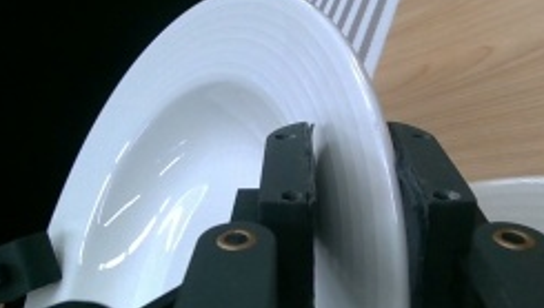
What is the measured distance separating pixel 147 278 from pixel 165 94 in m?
0.079

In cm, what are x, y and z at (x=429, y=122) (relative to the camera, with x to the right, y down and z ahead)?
(8.5, -1.7, 25.5)

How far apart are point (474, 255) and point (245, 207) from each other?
4.0cm

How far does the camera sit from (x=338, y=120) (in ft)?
0.315

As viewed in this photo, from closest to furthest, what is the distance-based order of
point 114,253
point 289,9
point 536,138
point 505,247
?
point 505,247 → point 289,9 → point 536,138 → point 114,253

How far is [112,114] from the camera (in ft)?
0.759

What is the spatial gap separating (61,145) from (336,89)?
1053 mm

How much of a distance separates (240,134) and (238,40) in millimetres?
34

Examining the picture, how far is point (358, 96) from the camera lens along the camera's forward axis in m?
0.091

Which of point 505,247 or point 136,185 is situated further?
point 136,185

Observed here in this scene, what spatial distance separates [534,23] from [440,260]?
0.213 metres

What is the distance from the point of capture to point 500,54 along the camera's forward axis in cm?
24.2

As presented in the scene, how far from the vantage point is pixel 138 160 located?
0.217 metres

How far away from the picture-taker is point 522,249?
6.6 cm

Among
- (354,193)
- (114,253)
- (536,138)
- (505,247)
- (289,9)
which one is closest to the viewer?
(505,247)

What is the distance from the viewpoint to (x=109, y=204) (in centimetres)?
22.4

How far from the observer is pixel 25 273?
215mm

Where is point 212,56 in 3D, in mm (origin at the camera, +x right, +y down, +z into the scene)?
(-21, -35, 175)

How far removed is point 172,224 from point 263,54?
0.321 ft

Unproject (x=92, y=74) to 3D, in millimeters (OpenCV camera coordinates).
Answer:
(-377, -170, 1038)

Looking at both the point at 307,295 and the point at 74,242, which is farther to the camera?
the point at 74,242

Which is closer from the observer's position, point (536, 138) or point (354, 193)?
point (354, 193)

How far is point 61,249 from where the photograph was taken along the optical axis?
0.768 feet
